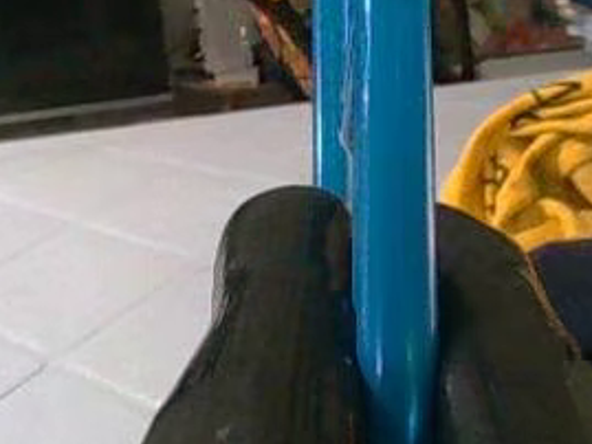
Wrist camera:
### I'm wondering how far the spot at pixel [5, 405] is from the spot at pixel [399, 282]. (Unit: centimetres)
About 34.2 cm

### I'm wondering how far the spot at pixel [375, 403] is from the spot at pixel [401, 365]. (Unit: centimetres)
About 0.3 cm

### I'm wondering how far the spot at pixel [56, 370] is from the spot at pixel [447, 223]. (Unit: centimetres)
About 34.6 cm

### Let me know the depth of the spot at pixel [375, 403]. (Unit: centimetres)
About 6.9 cm

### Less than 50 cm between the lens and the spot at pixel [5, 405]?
Yes

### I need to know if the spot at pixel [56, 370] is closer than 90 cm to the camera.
Yes

